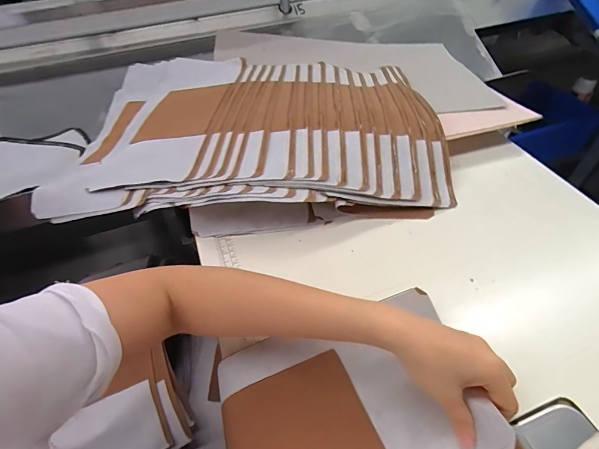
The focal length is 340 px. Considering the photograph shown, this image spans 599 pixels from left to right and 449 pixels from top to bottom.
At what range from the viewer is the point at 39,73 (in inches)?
28.29

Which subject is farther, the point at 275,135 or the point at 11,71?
the point at 11,71

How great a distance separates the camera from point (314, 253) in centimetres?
44.1

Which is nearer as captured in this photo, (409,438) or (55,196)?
(409,438)

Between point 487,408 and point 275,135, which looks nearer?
point 487,408

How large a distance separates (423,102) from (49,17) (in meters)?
0.81

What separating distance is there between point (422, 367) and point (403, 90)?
0.51 m

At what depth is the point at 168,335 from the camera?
0.32 metres

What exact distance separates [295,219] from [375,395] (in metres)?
0.23

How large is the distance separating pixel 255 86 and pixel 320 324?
515 millimetres

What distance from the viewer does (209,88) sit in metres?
0.70

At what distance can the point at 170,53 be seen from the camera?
756 millimetres

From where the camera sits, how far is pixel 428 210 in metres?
0.47

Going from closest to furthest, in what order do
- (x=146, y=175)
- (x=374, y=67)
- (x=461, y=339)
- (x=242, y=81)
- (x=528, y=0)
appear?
1. (x=461, y=339)
2. (x=146, y=175)
3. (x=242, y=81)
4. (x=374, y=67)
5. (x=528, y=0)

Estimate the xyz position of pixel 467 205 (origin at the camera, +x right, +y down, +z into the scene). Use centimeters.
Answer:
(23.6, -2.6, 47.8)

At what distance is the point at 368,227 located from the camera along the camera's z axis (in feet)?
1.51

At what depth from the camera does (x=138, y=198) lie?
1.525 ft

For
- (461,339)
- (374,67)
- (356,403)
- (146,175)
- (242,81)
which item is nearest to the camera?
(461,339)

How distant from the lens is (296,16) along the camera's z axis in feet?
2.79

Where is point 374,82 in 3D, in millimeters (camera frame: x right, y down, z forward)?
(152, -287, 687)

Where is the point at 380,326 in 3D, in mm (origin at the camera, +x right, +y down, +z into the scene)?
(68, 85, 283)

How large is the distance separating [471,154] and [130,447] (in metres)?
0.72

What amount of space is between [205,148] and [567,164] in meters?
1.46
